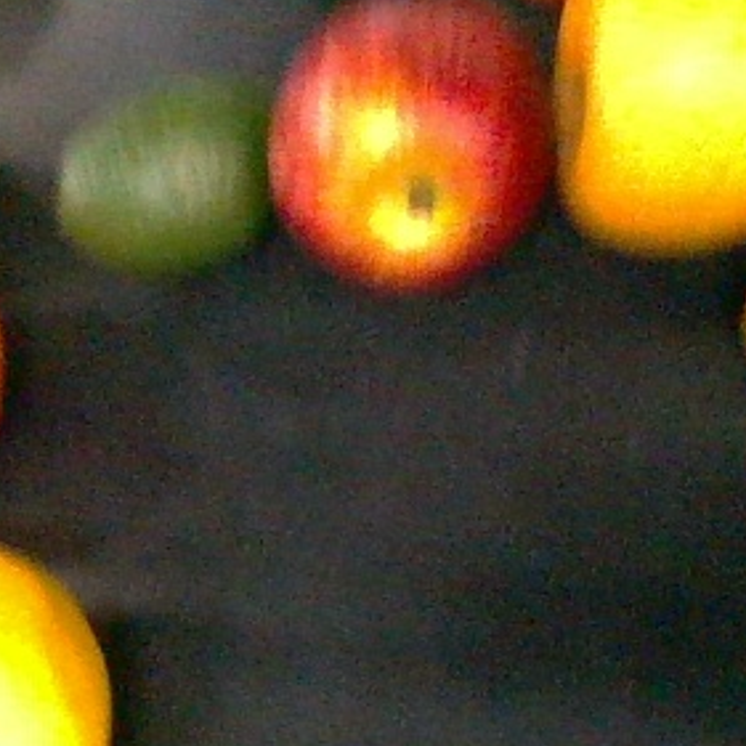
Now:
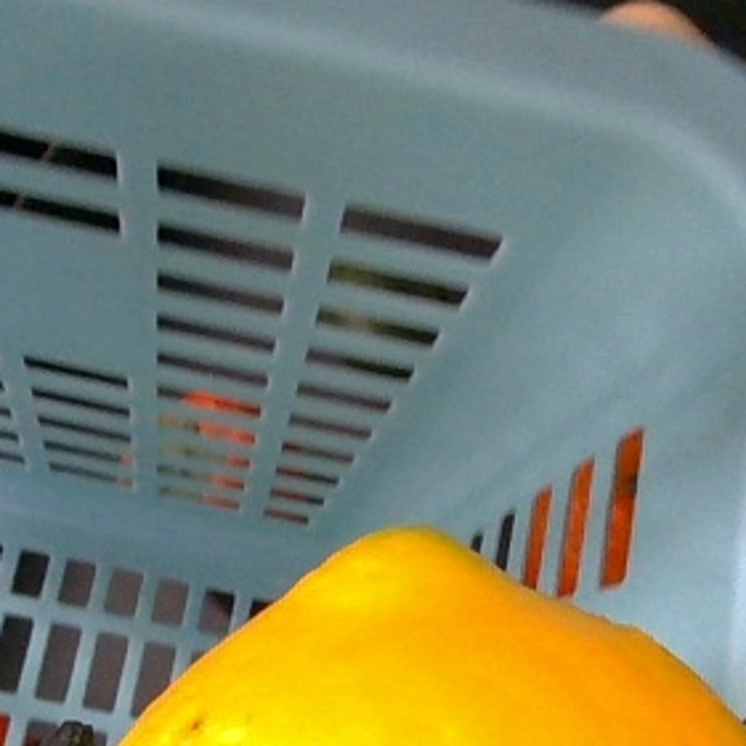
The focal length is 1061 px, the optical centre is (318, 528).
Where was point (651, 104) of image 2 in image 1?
out of view
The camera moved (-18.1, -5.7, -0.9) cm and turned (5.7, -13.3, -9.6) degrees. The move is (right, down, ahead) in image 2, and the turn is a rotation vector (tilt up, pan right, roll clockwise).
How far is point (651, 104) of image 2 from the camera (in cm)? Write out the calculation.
Same point in image 1: out of view, so can't triangulate
Depth ≈ 14.2 cm
